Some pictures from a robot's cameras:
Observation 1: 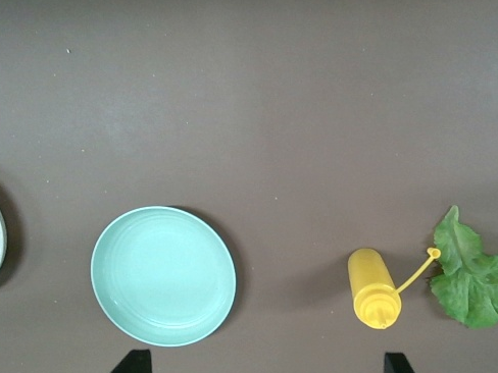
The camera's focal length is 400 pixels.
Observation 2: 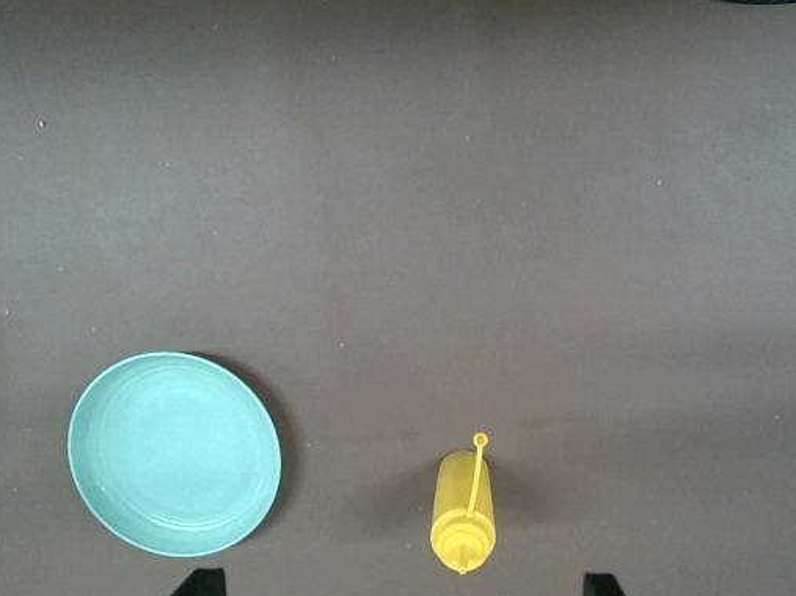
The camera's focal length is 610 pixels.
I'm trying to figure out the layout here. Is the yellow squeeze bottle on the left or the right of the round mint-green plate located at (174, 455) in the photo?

right

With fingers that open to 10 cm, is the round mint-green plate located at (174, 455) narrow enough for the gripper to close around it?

no

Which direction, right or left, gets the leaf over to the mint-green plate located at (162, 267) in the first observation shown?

left

